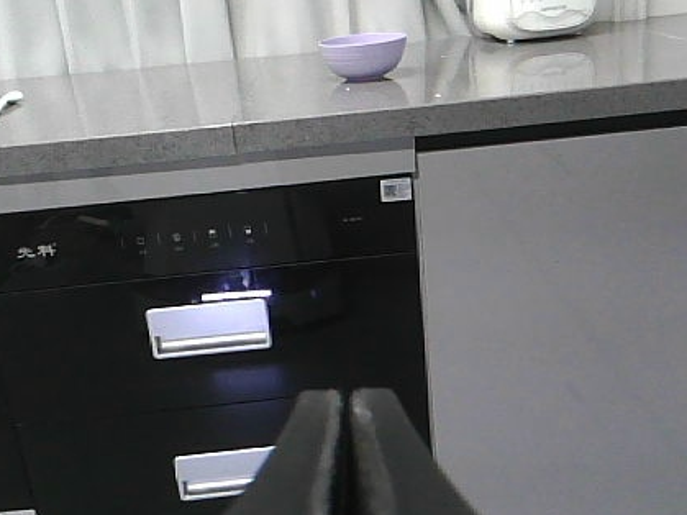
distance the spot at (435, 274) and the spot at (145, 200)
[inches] Roughly 15.7 inches.
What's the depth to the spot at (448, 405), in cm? Roughly 119.9 centimeters.
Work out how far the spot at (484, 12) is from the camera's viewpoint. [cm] Roughly 147.9 centimeters.
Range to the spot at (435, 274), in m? Roughly 1.119 meters.
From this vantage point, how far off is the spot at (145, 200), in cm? Roughly 107.1 centimeters.
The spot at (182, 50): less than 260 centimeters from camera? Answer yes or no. Yes.
